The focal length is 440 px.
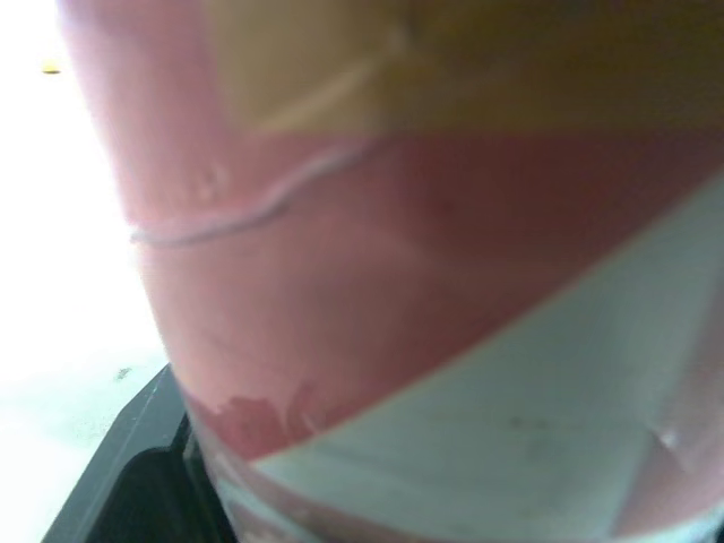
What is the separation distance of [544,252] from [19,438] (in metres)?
0.122

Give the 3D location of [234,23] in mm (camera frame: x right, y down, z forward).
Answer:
(-17, -33, 58)

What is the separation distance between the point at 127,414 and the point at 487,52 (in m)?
0.066

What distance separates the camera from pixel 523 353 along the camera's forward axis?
0.056m

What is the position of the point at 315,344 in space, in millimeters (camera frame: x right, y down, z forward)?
(-7, 10, 59)

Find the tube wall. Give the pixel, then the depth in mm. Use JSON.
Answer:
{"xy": [429, 282], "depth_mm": 56}

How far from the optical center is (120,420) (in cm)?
6.0

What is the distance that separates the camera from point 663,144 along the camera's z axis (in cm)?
5.4

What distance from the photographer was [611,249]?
0.182ft

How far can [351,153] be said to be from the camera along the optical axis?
0.056 metres

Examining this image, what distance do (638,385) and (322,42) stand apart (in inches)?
2.36

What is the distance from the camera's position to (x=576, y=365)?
2.20 inches

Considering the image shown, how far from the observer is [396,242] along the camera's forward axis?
0.056 meters

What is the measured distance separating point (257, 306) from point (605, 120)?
5.0 cm

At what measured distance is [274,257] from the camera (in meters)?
0.060
